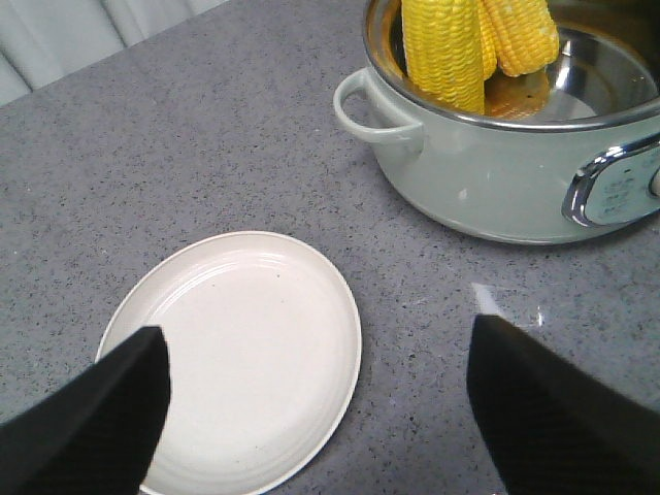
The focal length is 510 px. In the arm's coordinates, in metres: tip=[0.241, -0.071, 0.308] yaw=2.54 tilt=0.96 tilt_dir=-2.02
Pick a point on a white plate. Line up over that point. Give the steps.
White plate: at (246, 352)
Going straight down, the gripper lands at: (389, 481)
Gap right in the image: about -0.097 m
Gap up in the image: about 0.087 m
Image right, in the arm's axes = (cos(yaw), sin(yaw)) = (cos(2.54), sin(2.54)) = (-0.824, 0.566)
Image up, in the arm's axes = (-sin(yaw), cos(yaw)) = (-0.566, -0.824)
Move = gap right * image right + gap up * image up = -0.097 * (-0.824, 0.566) + 0.087 * (-0.566, -0.824) = (0.031, -0.127) m
Goal = tip + move = (0.241, -0.071) + (0.031, -0.127) = (0.272, -0.198) m
Length of the move = sqrt(0.031^2 + (-0.127)^2) = 0.131 m
Lined up to begin with (within 0.02 m)? 0.131 >= 0.02, so no
